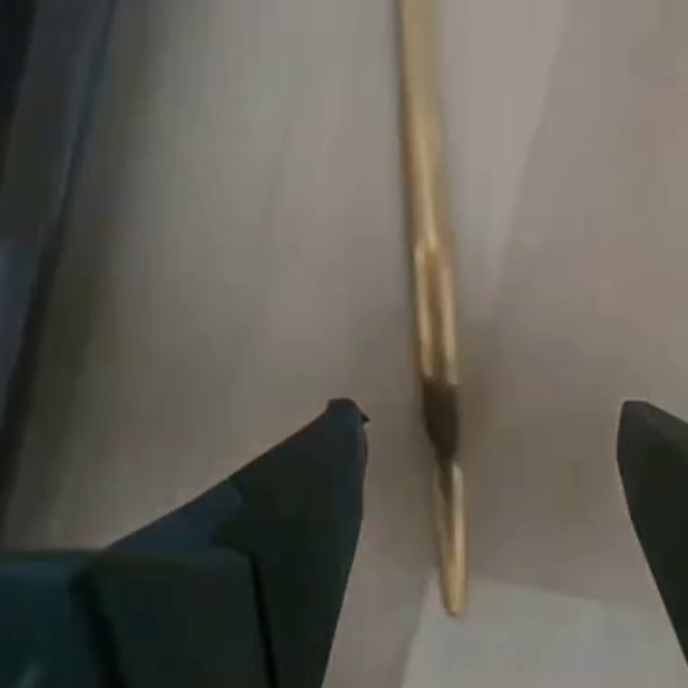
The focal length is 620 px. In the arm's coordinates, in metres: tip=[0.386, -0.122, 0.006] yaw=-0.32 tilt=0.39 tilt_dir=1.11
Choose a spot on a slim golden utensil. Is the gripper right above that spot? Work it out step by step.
Slim golden utensil: pixel (429, 308)
Where the gripper would land: (482, 441)
Error right in the picture: about -0.011 m
Error up in the picture: about 0.026 m
Picture right, in the arm's axes = (cos(yaw), sin(yaw)) = (cos(-0.32), sin(-0.32)) = (0.949, -0.315)
Picture up, in the arm's axes = (-sin(yaw), cos(yaw)) = (0.315, 0.949)
Move = error right * picture right + error up * picture up = -0.011 * (0.949, -0.315) + 0.026 * (0.315, 0.949) = (-0.002, 0.028) m
Target = tip + move = (0.386, -0.122) + (-0.002, 0.028) = (0.384, -0.094) m
Length of the move = sqrt((-0.002)^2 + 0.028^2) = 0.028 m
Lined up (within 0.02 m)? 0.028 >= 0.02, so no
